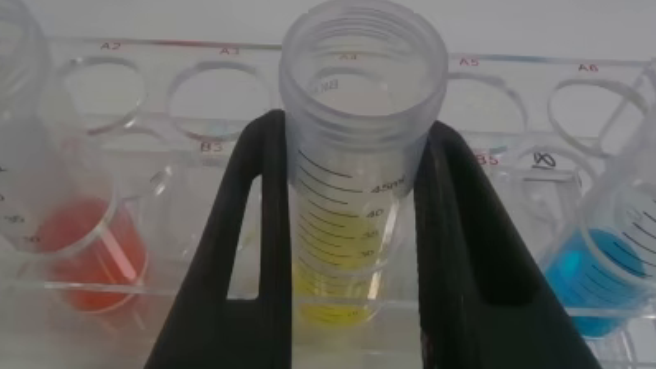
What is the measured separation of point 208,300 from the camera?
3.28 inches

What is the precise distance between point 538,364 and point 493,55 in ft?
0.708

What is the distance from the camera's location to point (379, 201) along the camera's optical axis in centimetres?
12.2

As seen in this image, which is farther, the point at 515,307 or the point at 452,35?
the point at 452,35

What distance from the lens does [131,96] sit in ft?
0.758

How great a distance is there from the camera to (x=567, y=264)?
0.154 meters

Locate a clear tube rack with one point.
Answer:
(170, 214)

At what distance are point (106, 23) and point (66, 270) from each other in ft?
0.541

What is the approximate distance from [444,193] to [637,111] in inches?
7.53

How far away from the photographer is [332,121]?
0.102 metres

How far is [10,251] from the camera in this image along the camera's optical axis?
0.616ft

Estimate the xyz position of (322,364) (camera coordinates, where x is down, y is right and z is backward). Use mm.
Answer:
(59, -2, -178)

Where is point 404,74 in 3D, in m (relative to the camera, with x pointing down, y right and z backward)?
(-0.023, 0.016, -0.111)

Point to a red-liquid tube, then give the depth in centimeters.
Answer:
(28, 168), 10.0 centimeters

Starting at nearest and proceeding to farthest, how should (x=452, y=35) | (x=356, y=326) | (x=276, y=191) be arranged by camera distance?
(x=276, y=191)
(x=356, y=326)
(x=452, y=35)

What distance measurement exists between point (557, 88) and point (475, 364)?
21.1 cm

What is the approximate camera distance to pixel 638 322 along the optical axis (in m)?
0.193

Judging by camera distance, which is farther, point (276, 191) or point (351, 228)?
point (351, 228)

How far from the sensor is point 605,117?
24.5cm
